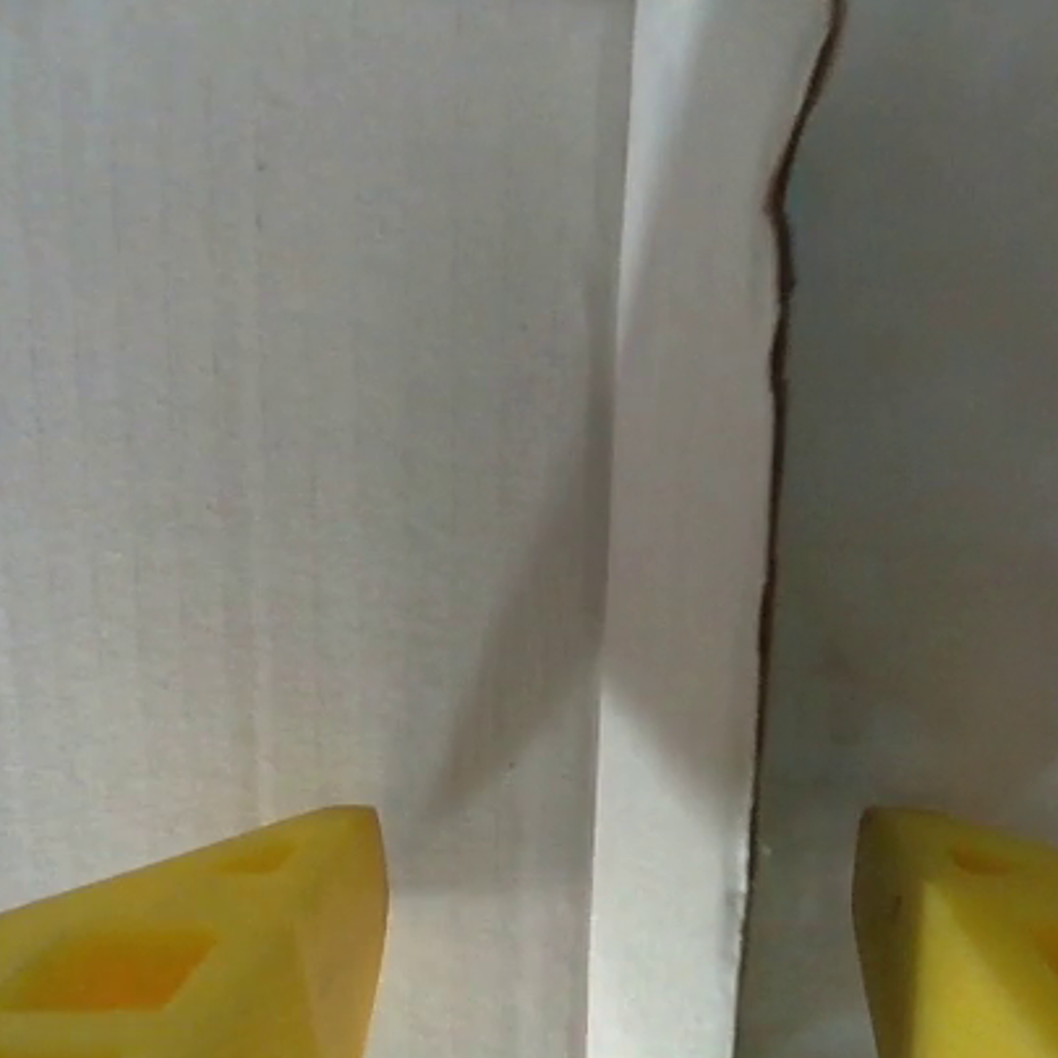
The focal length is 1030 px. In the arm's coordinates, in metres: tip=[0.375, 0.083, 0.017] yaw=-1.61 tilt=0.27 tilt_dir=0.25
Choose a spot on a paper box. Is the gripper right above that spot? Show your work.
Paper box: pixel (280, 283)
Spot straight below the gripper: (625, 822)
Offset right in the picture ≈ -0.030 m
Offset up in the picture ≈ 0.052 m
Picture right, in the arm's axes = (cos(yaw), sin(yaw)) = (cos(-1.61), sin(-1.61)) = (-0.039, -0.999)
Picture up, in the arm's axes = (-sin(yaw), cos(yaw)) = (0.999, -0.039)
Move = offset right × picture right + offset up × picture up = -0.030 × (-0.039, -0.999) + 0.052 × (0.999, -0.039) = (0.053, 0.028) m
Goal = tip + move = (0.375, 0.083) + (0.053, 0.028) = (0.428, 0.111) m
Distance to move = √(0.053² + 0.028²) = 0.060 m
Lined up (within 0.02 m)? 0.060 ≥ 0.02, so no
